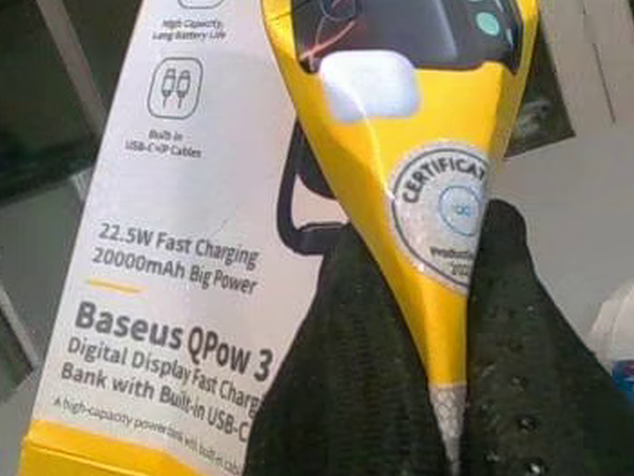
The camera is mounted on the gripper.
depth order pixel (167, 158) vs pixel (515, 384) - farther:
pixel (167, 158)
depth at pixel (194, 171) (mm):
144
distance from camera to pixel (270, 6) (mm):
95
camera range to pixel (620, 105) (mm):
1088
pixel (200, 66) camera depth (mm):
147
